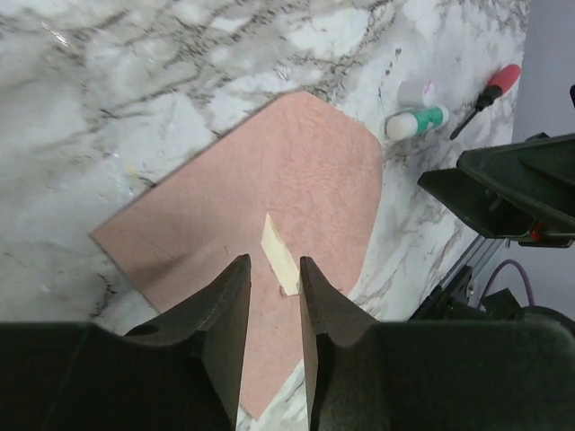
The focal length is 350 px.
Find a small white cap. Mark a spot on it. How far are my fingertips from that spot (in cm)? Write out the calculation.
Where the fingertips would meet: pixel (274, 264), depth: about 14.9 cm
Small white cap: pixel (416, 93), depth: about 26.3 cm
Ahead = object depth - fingertip depth = 26.3 - 14.9 = 11.4 cm
Right of the fingertips: about 10.1 cm
Down from the fingertips: about -11.4 cm
Straight-line distance = sqrt(ahead^2 + right^2 + down^2) = sqrt(11.4^2 + 10.1^2 + (-11.4)^2) = 19.0 cm
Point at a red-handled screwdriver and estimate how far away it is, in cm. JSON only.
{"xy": [504, 80], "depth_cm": 41.4}
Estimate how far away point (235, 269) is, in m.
0.123
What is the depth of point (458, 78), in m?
0.352
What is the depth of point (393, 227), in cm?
31.4
